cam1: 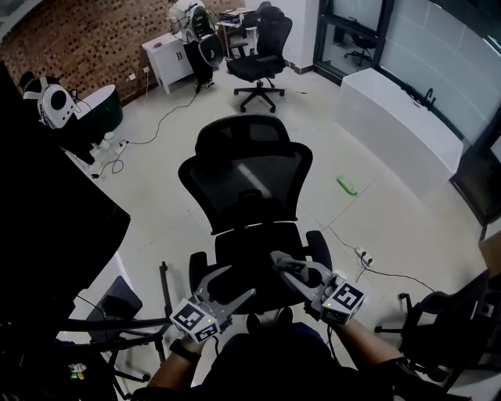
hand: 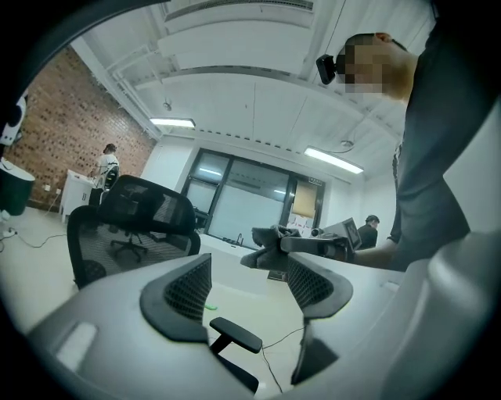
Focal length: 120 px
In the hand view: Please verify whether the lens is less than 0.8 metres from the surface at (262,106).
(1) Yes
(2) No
2
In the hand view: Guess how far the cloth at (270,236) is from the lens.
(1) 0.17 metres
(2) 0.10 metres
1
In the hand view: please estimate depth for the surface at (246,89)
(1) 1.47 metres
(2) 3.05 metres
1
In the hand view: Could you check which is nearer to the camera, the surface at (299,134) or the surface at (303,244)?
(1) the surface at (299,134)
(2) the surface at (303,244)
2
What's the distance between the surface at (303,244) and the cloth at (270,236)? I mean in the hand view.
0.05 metres
